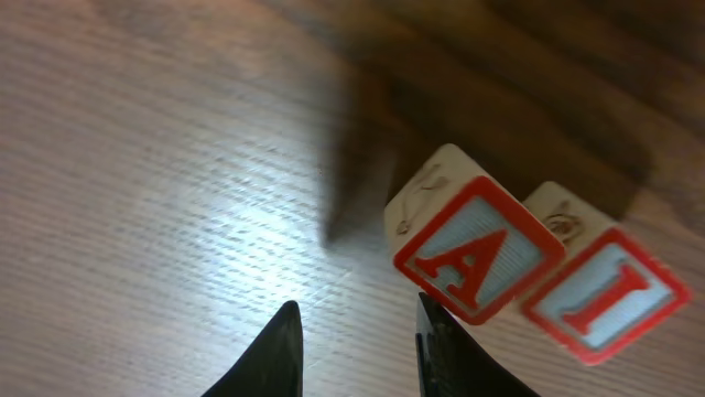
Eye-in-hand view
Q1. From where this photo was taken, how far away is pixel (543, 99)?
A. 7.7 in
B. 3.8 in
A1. B. 3.8 in

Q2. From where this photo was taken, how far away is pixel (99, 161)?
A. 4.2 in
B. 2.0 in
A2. A. 4.2 in

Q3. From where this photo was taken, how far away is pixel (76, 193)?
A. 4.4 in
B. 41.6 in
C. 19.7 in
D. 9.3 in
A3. A. 4.4 in

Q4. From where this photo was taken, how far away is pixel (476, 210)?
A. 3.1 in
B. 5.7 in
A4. A. 3.1 in

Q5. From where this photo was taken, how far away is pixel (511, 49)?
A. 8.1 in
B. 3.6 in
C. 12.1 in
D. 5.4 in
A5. B. 3.6 in

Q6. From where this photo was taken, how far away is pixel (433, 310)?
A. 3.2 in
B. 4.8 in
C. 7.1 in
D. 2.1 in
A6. A. 3.2 in

